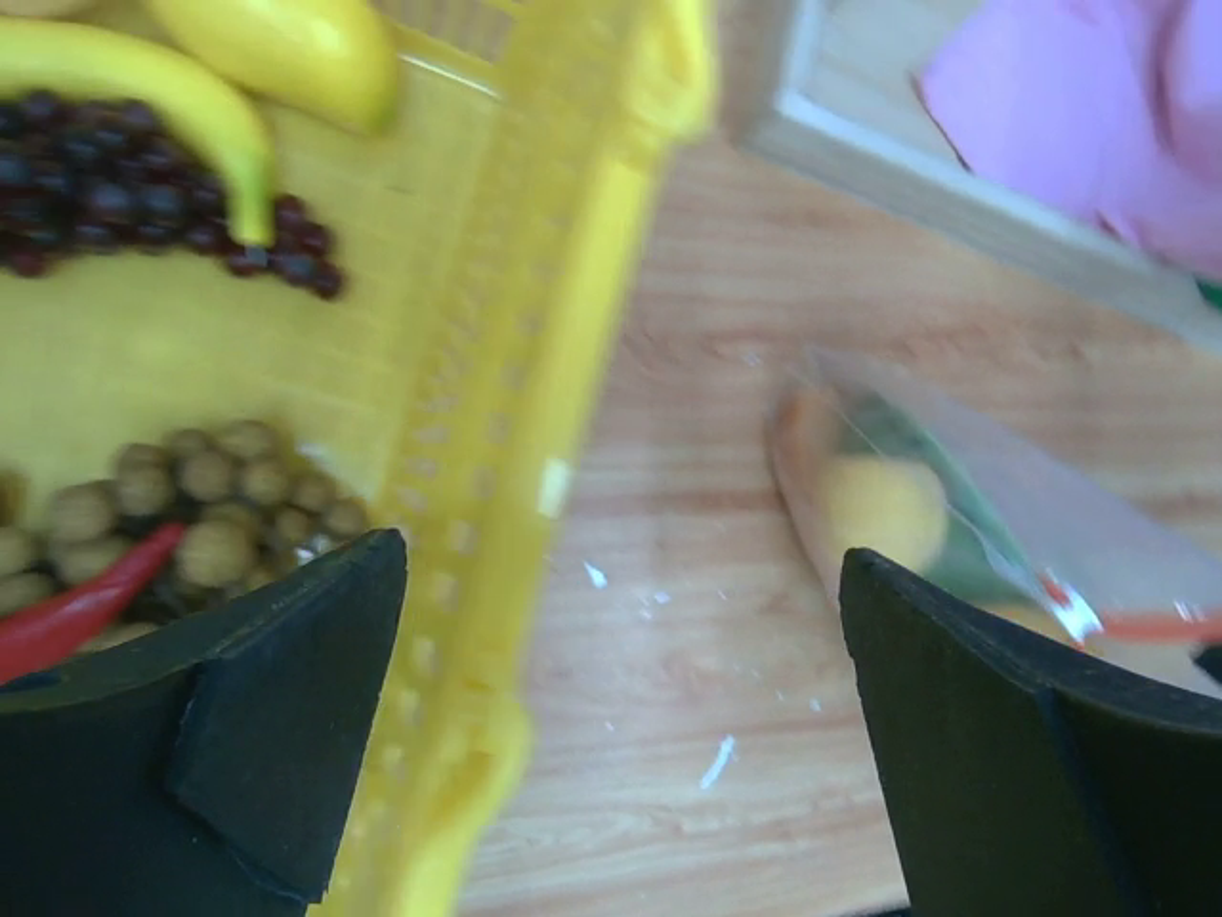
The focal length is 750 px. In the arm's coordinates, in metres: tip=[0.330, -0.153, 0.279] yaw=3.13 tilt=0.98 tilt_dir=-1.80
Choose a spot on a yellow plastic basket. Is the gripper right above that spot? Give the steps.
Yellow plastic basket: pixel (554, 383)
Where the gripper would land: (475, 528)
Gap right in the image ≈ -0.007 m, ignoring height (the point only appears right of the landing spot because of the viewpoint)
Gap up in the image ≈ 0.039 m
Image right, in the arm's axes = (cos(yaw), sin(yaw)) = (cos(3.13), sin(3.13)) = (-1.000, 0.012)
Image up, in the arm's axes = (-sin(yaw), cos(yaw)) = (-0.012, -1.000)
Move = gap right × image right + gap up × image up = -0.007 × (-1.000, 0.012) + 0.039 × (-0.012, -1.000) = (0.007, -0.039) m
Goal = tip + move = (0.330, -0.153) + (0.007, -0.039) = (0.337, -0.192) m
Distance to move = √(0.007² + (-0.039)²) = 0.040 m
Lined up (within 0.02 m)? 0.040 ≥ 0.02, so no
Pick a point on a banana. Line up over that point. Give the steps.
Banana: pixel (191, 98)
Where the gripper would land: (475, 528)
Gap right in the image ≈ -0.136 m
Gap up in the image ≈ 0.187 m
Image right, in the arm's axes = (cos(yaw), sin(yaw)) = (cos(3.13), sin(3.13)) = (-1.000, 0.012)
Image up, in the arm's axes = (-sin(yaw), cos(yaw)) = (-0.012, -1.000)
Move = gap right × image right + gap up × image up = -0.136 × (-1.000, 0.012) + 0.187 × (-0.012, -1.000) = (0.134, -0.189) m
Goal = tip + move = (0.330, -0.153) + (0.134, -0.189) = (0.464, -0.342) m
Distance to move = √(0.134² + (-0.189)²) = 0.232 m
Lined up before moving (within 0.02 m)? 0.232 ≥ 0.02, so no
